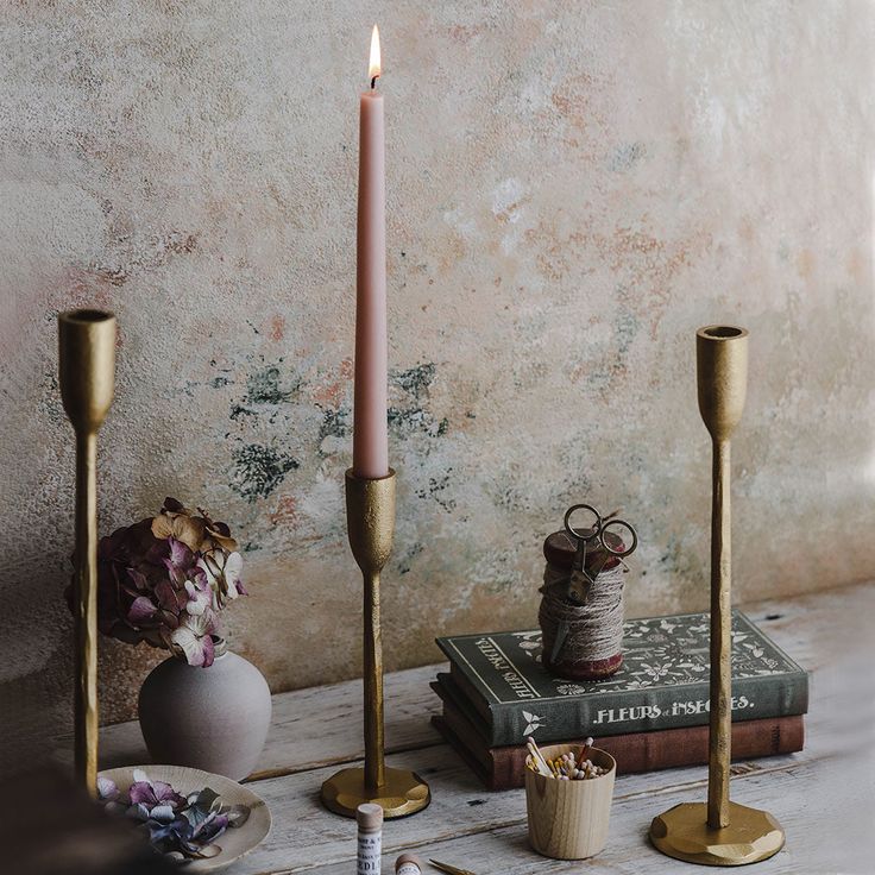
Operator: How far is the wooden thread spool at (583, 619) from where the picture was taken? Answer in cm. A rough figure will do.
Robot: 147 cm or so.
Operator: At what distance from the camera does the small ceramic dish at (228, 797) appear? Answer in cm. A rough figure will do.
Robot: Close to 140 cm.
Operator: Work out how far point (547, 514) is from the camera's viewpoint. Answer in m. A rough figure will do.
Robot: Looks like 1.68 m.
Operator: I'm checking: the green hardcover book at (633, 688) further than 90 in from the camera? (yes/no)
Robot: no
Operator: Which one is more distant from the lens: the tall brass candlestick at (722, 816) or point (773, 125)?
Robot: That's point (773, 125).
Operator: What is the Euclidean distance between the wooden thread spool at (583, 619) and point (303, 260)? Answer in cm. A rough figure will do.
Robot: approx 34 cm
